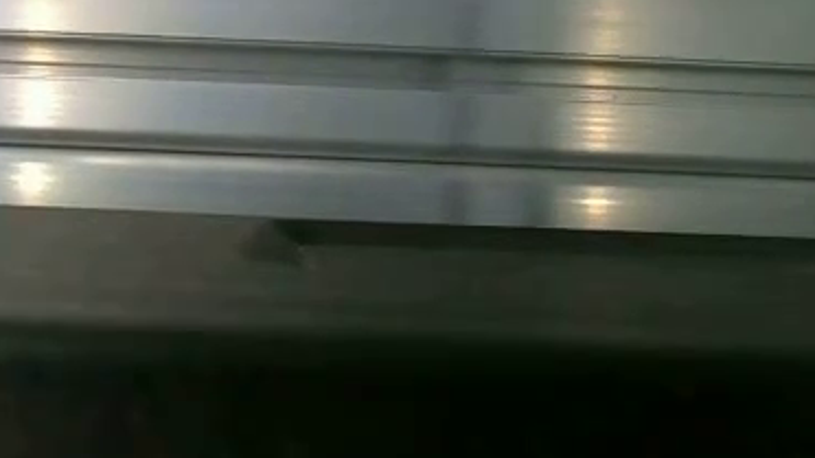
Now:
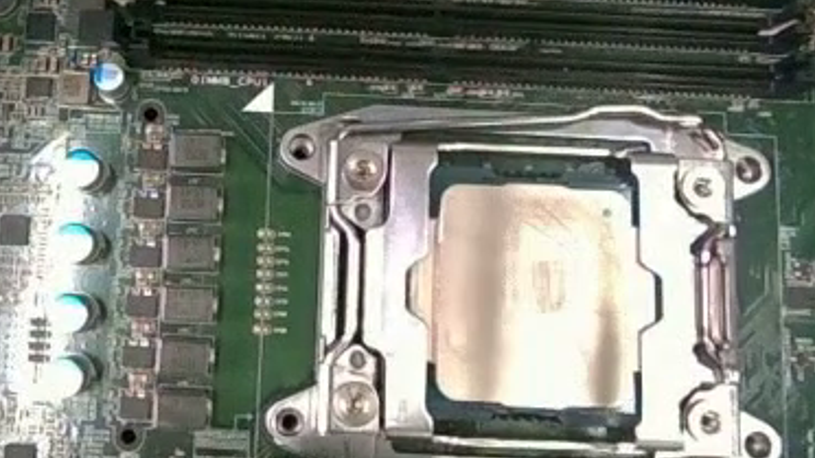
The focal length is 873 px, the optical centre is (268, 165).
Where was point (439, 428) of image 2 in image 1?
out of view
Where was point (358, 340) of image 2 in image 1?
out of view
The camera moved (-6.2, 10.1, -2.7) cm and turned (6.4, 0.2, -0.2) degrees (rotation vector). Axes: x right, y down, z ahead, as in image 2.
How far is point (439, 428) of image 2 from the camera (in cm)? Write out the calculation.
Same point in image 1: out of view, so can't triangulate
Depth by eye: about 17.1 cm
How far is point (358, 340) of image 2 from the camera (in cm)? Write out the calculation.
Same point in image 1: out of view, so can't triangulate
Depth by eye: about 17.2 cm
